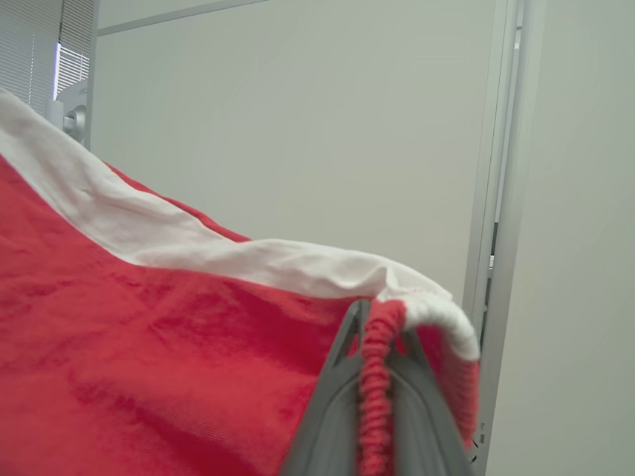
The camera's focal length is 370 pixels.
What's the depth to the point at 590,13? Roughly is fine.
510 mm.
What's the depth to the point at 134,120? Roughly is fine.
1038 mm.
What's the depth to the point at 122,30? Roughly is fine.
1058 mm.
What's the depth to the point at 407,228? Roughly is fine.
635 mm.
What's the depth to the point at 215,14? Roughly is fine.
923 mm.
